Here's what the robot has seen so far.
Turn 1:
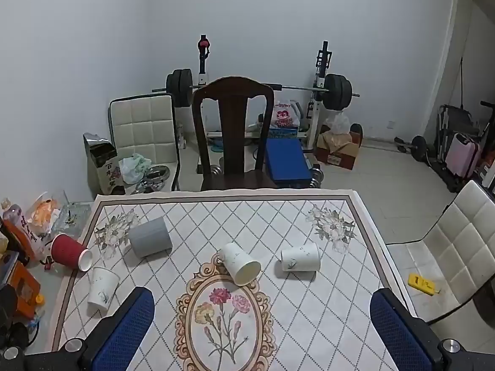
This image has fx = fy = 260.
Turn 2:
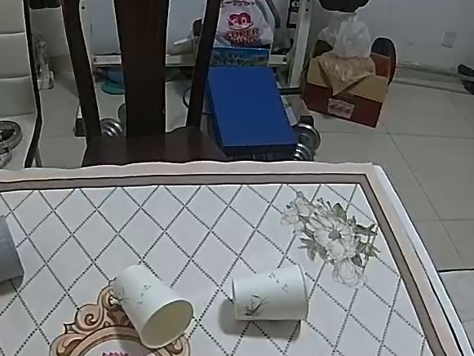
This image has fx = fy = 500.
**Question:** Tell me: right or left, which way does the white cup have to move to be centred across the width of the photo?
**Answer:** right

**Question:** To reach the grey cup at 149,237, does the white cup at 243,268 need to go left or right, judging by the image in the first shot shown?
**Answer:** left

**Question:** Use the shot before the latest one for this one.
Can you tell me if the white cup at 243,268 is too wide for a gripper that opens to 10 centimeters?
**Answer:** Nope

